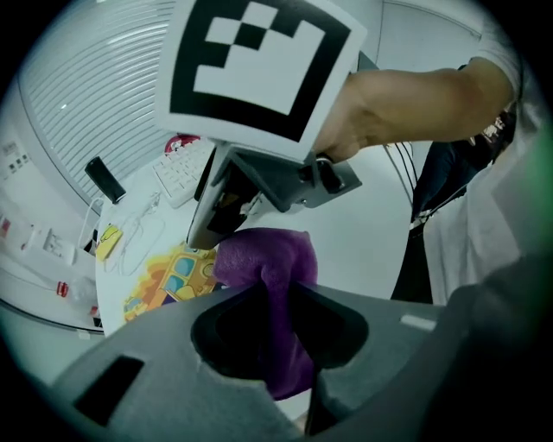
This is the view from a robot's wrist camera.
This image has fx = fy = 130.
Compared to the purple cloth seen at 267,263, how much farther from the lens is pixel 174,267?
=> The extra depth of pixel 174,267 over the purple cloth seen at 267,263 is 4.5 centimetres.
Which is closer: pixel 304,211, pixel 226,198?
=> Checking pixel 304,211 against pixel 226,198, the one with less depth is pixel 226,198.
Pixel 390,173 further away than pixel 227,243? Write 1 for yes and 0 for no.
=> 1
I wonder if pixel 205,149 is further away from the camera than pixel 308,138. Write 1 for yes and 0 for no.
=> 1
